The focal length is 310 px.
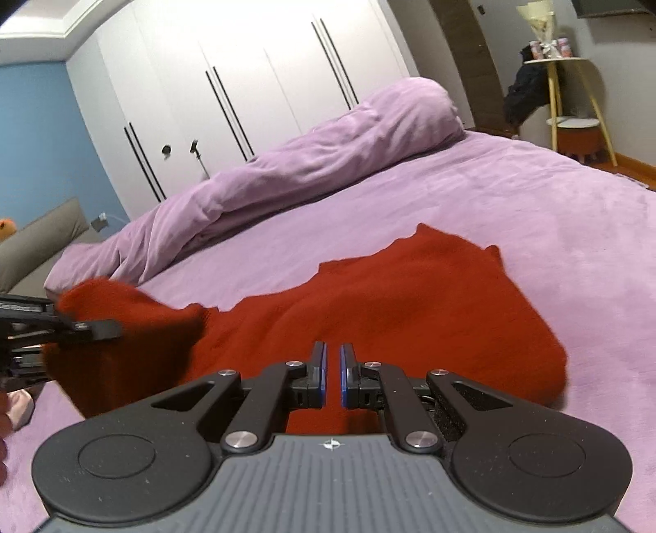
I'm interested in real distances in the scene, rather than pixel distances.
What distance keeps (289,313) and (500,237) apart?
0.239 m

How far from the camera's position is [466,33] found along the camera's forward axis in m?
2.185

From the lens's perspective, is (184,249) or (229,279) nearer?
(229,279)

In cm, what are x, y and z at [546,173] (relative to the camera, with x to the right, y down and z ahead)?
(33.1, -16.0, 36.5)

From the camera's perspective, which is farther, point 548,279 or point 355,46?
point 355,46

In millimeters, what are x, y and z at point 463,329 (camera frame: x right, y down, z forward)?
(94, 37, 202)

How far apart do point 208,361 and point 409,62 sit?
2150mm

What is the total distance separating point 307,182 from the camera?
72.5 cm

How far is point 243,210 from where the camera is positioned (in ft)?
2.572

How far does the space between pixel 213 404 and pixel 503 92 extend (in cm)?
332.6

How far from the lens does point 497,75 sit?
2.158 metres

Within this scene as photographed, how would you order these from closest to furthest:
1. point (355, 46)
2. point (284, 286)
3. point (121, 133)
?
point (284, 286), point (355, 46), point (121, 133)

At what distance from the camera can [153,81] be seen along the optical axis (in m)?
1.608

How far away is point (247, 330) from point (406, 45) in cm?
213.5

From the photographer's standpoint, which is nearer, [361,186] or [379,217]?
[379,217]

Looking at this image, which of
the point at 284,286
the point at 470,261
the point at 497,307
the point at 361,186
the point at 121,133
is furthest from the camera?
the point at 121,133

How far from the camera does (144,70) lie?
5.085 feet

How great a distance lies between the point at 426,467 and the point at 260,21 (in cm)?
231.5

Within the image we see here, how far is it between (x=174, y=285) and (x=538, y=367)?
2.304 feet

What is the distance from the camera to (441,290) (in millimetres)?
244

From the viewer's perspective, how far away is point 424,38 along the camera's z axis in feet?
8.840

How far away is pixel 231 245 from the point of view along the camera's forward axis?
2.304 feet

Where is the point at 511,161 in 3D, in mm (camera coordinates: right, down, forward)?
(319, -205, 446)
